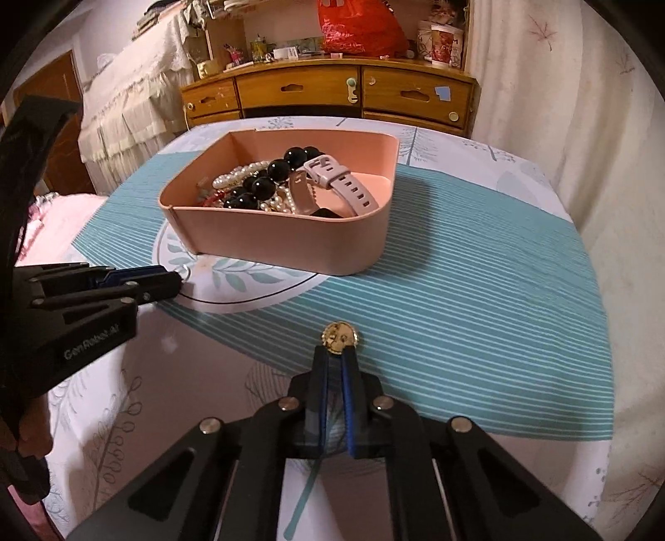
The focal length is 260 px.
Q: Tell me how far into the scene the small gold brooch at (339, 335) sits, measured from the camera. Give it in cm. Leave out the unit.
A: 13.3
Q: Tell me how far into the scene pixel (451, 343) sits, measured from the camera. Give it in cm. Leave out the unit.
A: 13.1
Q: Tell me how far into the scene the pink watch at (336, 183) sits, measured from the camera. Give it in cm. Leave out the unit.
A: 13.2
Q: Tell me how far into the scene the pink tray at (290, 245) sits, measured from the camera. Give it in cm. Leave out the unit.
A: 14.7
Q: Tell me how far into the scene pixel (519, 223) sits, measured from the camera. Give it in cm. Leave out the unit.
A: 18.6
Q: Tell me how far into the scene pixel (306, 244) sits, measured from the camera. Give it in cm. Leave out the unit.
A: 14.3
